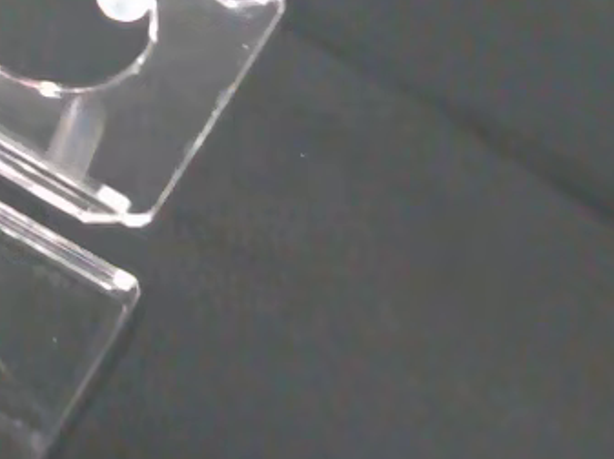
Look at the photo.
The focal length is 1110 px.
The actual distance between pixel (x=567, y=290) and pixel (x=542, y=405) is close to 0.060 m.
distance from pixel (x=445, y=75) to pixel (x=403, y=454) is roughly 0.193 m
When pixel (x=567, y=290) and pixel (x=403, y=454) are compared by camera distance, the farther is pixel (x=567, y=290).
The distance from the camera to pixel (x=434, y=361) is 0.456 m.
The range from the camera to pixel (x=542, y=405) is 0.464 m.
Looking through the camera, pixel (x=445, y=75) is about 0.533 m away.
